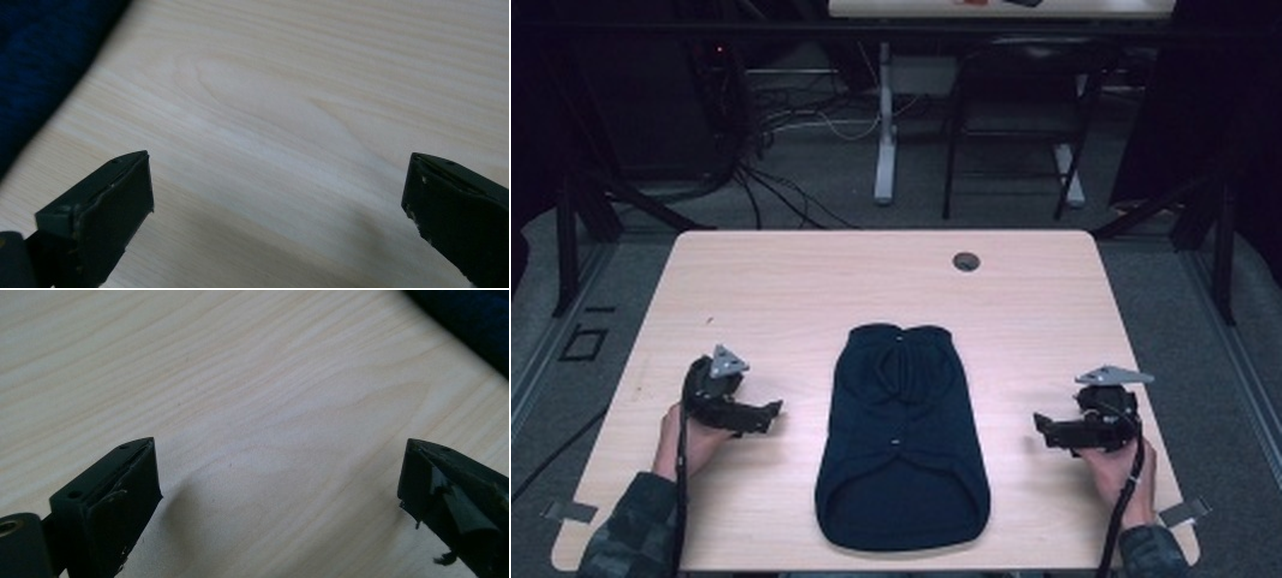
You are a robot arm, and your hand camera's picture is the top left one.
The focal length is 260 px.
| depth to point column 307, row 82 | 6 in |
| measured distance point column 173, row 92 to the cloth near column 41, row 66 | 3 in |
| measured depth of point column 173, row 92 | 6 in |
